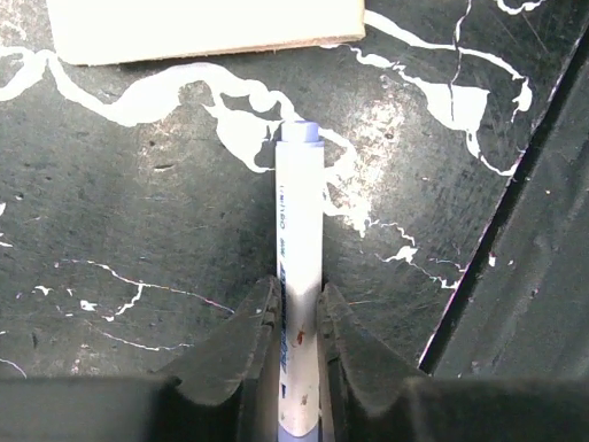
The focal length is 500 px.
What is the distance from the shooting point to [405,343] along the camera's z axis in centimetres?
15.6

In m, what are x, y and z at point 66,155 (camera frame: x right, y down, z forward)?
(-0.064, -0.018, 0.140)

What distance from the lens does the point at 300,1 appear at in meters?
0.119

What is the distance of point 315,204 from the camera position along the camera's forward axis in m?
0.136

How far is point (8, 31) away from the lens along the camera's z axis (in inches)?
5.25

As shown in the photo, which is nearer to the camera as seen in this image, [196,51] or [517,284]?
[196,51]

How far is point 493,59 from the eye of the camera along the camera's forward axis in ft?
0.463

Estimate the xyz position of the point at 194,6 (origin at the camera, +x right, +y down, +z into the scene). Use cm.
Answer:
(-2.4, -5.1, 11.9)

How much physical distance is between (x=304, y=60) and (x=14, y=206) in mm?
92

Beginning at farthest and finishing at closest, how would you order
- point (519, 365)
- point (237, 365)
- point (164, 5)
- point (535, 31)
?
point (519, 365) > point (535, 31) > point (164, 5) > point (237, 365)

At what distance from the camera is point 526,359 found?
162mm

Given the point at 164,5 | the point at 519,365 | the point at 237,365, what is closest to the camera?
the point at 237,365

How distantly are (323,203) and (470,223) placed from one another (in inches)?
1.80

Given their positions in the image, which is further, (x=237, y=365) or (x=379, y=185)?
(x=379, y=185)

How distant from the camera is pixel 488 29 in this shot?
139mm

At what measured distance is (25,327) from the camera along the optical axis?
0.490ft

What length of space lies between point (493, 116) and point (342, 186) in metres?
0.049

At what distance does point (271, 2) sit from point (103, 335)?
10.6 cm

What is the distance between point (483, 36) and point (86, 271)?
0.437 ft

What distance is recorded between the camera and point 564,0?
139 mm

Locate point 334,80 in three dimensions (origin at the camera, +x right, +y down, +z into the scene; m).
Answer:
(0.011, -0.039, 0.140)
